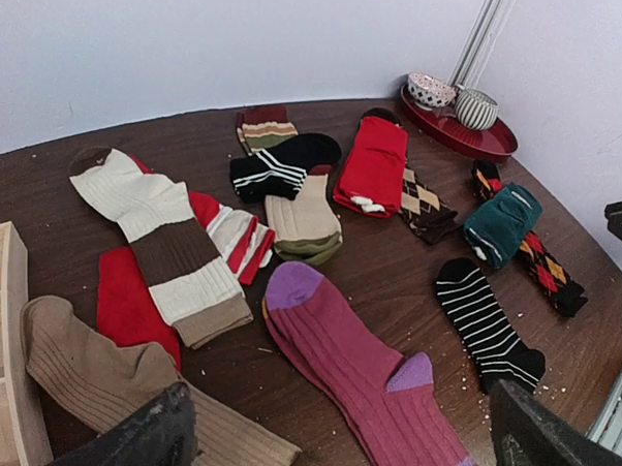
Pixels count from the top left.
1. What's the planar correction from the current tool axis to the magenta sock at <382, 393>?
right by 0.035 m; down by 0.168 m
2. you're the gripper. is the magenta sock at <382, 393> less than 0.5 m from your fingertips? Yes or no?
yes
